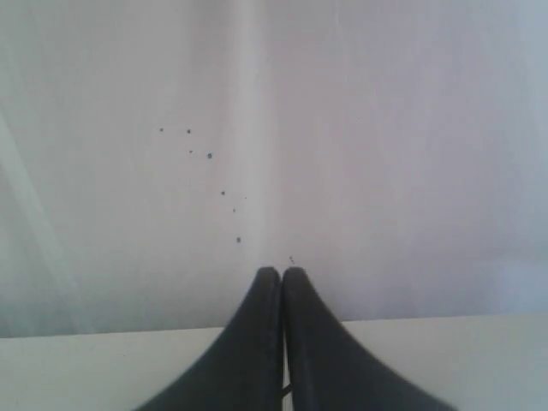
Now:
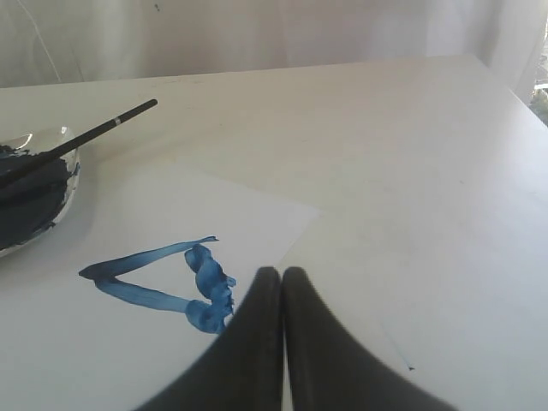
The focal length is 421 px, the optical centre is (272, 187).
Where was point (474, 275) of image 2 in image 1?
out of view
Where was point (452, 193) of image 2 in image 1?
out of view
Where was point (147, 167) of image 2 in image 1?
out of view
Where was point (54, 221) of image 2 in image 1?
out of view
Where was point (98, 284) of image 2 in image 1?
out of view
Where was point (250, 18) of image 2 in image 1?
[376, 269]
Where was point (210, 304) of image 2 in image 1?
out of view
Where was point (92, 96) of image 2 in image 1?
hidden
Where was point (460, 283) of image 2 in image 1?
out of view
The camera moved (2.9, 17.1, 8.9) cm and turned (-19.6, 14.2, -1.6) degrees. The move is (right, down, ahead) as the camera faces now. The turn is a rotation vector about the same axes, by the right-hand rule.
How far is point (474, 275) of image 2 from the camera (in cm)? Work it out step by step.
In image 1: out of view, so can't triangulate
Estimated depth ≈ 31.9 cm
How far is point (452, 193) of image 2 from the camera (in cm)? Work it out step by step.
In image 1: out of view, so can't triangulate
Estimated depth ≈ 40.3 cm
